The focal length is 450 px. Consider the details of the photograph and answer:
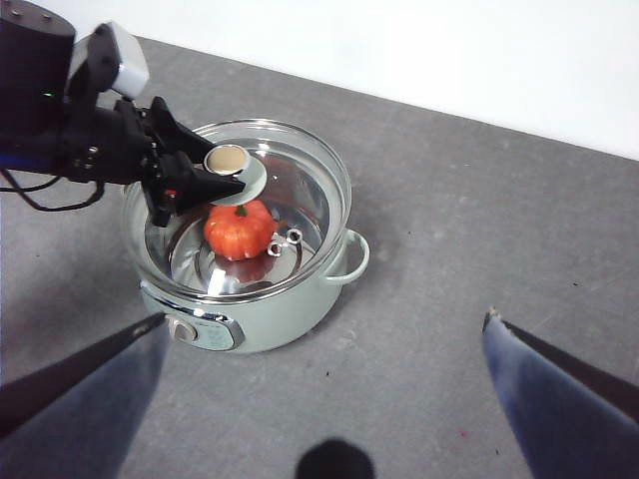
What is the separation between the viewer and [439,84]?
789 mm

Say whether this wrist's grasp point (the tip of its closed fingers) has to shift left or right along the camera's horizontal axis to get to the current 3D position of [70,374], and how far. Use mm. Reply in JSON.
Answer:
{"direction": "left", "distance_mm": 50}

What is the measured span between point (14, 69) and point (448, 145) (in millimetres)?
624

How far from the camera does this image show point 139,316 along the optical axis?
1.858ft

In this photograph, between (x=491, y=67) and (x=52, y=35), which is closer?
(x=52, y=35)

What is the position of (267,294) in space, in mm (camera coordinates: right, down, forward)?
(-59, 55, 436)

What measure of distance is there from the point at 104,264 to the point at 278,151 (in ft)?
0.945

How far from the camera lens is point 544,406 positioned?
0.101 metres

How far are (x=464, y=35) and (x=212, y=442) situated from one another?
26.41 inches

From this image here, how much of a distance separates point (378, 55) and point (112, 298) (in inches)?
22.89

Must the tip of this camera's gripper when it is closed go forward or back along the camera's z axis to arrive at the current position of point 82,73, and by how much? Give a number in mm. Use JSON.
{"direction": "forward", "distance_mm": 215}

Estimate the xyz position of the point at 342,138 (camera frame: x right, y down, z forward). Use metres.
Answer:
(0.027, -0.172, 0.774)

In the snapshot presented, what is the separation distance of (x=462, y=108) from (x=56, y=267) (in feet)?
2.275

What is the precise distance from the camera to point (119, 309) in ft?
1.878

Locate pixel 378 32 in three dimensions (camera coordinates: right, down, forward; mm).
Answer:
(86, -345, 758)

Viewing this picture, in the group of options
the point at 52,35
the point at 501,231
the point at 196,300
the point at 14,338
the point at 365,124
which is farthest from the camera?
the point at 365,124

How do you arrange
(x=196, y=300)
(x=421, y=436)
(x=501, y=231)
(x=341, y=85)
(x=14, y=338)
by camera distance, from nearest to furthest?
(x=196, y=300)
(x=421, y=436)
(x=14, y=338)
(x=501, y=231)
(x=341, y=85)

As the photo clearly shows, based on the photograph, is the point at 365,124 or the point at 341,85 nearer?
the point at 365,124

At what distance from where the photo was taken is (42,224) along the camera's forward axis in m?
0.656

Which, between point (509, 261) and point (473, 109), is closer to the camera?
point (509, 261)

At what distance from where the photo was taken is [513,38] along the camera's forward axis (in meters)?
0.682

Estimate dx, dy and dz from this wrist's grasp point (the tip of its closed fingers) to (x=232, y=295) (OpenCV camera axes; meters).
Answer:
(-0.092, 0.030, 0.302)

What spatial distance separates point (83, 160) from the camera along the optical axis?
36.7cm

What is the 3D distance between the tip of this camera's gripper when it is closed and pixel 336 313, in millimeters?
444

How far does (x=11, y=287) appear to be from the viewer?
0.590 metres

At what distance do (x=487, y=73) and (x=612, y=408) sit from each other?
0.755 metres

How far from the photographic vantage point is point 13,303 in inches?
22.67
